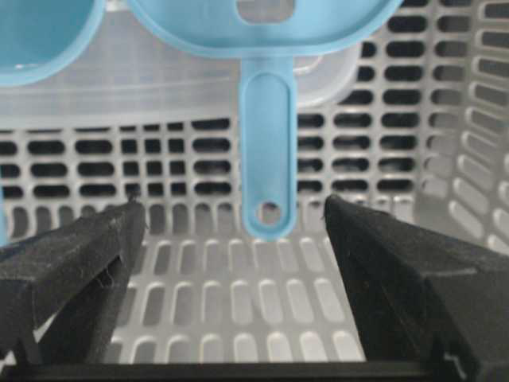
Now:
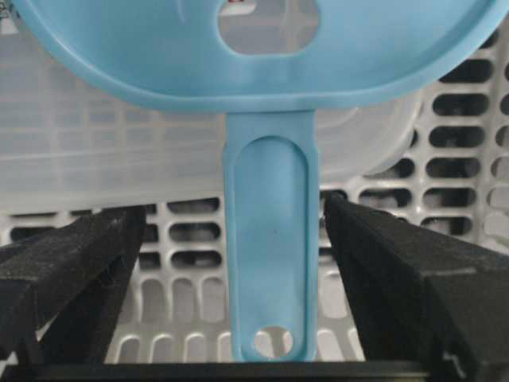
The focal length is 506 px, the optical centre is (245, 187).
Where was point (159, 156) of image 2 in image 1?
[196, 89]
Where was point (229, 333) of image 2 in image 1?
[237, 241]
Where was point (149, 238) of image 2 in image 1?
[177, 172]
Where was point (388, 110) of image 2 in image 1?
[340, 58]
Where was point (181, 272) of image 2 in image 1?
[202, 197]
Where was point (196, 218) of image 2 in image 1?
[212, 156]
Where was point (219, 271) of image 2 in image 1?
[230, 196]
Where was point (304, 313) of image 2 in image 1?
[288, 194]
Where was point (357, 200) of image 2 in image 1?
[332, 142]
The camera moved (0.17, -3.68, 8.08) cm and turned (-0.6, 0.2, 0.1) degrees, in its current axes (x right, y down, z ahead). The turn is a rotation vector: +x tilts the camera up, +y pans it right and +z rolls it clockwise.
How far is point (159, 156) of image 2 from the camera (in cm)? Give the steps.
Match in image 1: (196, 89)
Lens distortion: small
Without the rotation = (196, 89) rotated by (0.6, -0.2, -0.1) degrees = (194, 84)
Parallax in y = 84 − 156 = -72 px
Pixels from centre = 84 − 187 = -103 px
Depth = (focal length × move down − pixels from centre × move ahead) ÷ parallax = (506 × (-3.68) − (-103) × 8.08) ÷ (-72) = (-1862.08 − (-832.24)) ÷ (-72) = -1029.84 ÷ (-72) = 14.3 cm
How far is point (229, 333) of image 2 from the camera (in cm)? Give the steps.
Match in image 1: (237, 241)
Lens distortion: small
Without the rotation = (237, 241) rotated by (0.6, -0.2, -0.1) degrees = (235, 236)
Parallax in y = 236 − 333 = -97 px
Pixels from centre = 236 − 187 = 49 px
Depth = (focal length × move down − pixels from centre × move ahead) ÷ parallax = (506 × (-3.68) − 49 × 8.08) ÷ (-97) = (-1862.08 − 395.92) ÷ (-97) = -2258 ÷ (-97) = 23.3 cm
